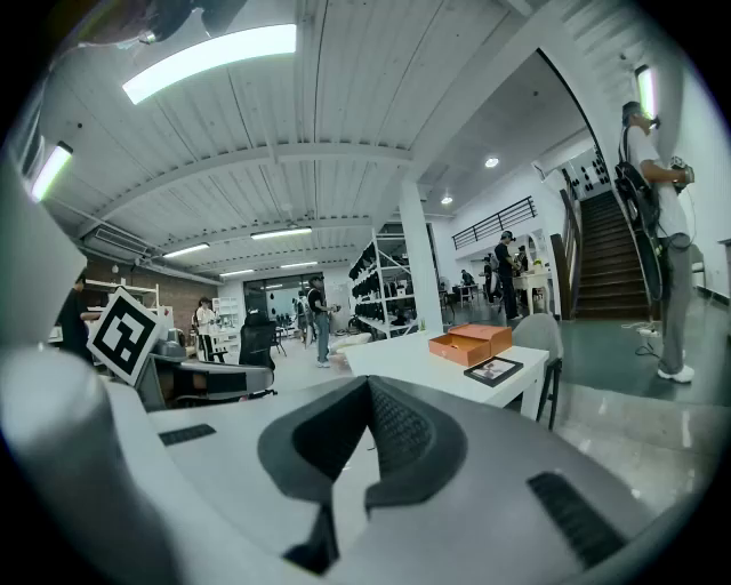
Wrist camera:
**Question:** Depth reading at the point at column 332, row 179? Answer in centimeters.
**Answer:** About 240 cm.

**Question:** Tell me by how much the point at column 226, row 222 is farther from the camera than the point at column 278, row 154. Answer in centimeters.
**Answer:** About 123 cm.

**Question:** What is the distance between the camera and the point at column 222, row 269? Answer in centimeters.
**Answer:** About 410 cm.

**Question:** How far off is the point at column 332, row 179 from the point at column 420, row 142? Answer in centimeters.
**Answer:** About 141 cm.

